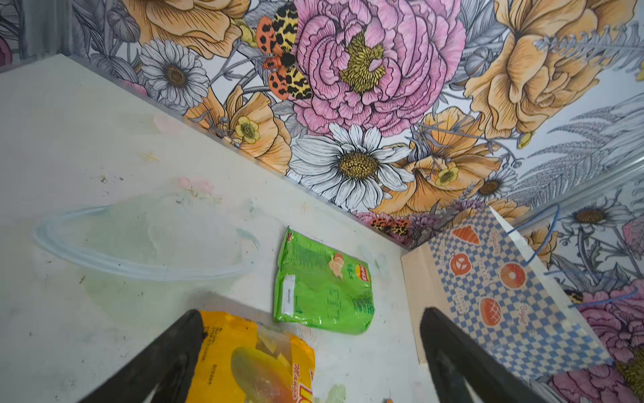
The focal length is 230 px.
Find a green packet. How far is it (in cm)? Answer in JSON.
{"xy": [323, 281], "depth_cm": 42.2}
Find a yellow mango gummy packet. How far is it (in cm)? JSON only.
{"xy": [256, 364], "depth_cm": 24.6}
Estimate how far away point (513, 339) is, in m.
0.400
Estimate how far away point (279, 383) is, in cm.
24.8
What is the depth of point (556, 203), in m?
0.675
